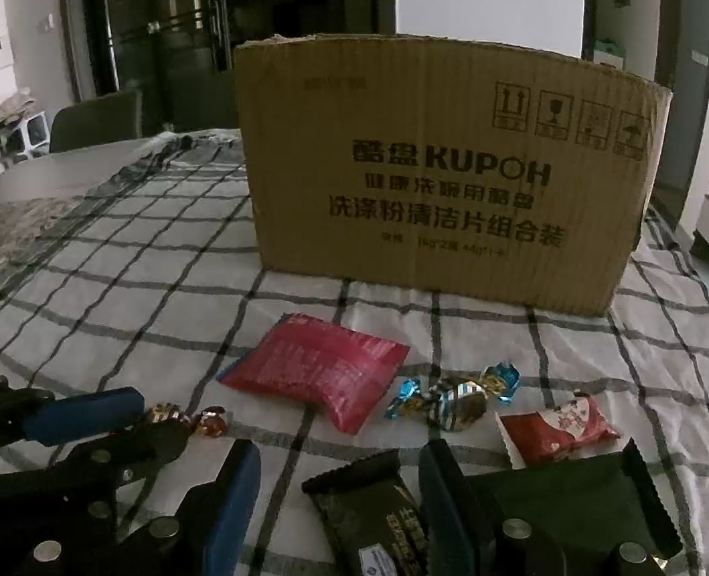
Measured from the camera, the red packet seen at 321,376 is 17.4 centimetres away.
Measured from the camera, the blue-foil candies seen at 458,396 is 16.5 centimetres away.
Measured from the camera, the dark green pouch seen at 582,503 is 11.5 centimetres away.
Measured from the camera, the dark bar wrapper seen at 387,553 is 11.8 centimetres away.
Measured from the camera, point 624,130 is 16.1 centimetres away.
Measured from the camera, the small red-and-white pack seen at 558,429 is 14.8 centimetres away.
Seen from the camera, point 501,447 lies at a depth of 15.9 centimetres.
